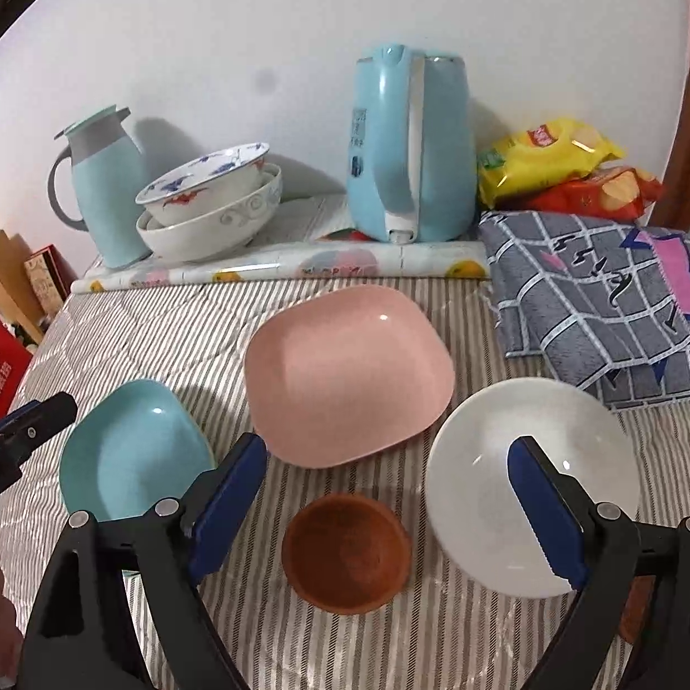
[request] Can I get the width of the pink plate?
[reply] 5.7 in
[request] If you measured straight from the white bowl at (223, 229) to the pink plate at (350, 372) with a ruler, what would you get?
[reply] 8.0 in
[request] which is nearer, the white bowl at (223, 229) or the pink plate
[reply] the pink plate
